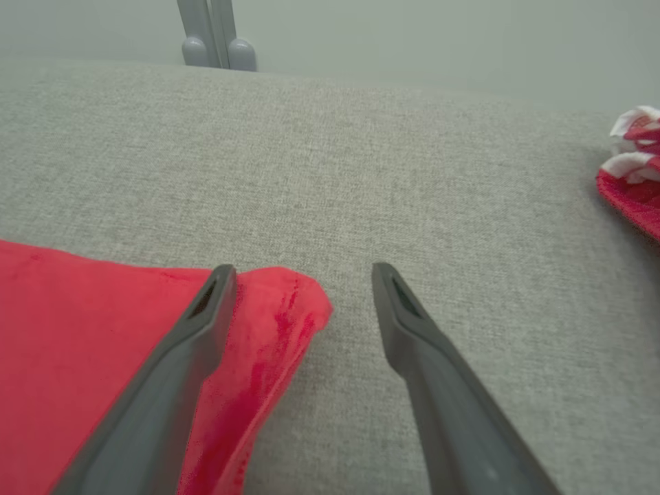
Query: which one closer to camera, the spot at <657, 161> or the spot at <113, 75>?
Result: Pretty sure it's the spot at <657, 161>.
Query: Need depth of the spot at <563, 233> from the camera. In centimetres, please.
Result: Looks like 15.9cm.
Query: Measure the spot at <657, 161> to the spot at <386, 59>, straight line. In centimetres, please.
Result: Somewhere around 40.0cm.
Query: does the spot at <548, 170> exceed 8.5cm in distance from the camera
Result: yes
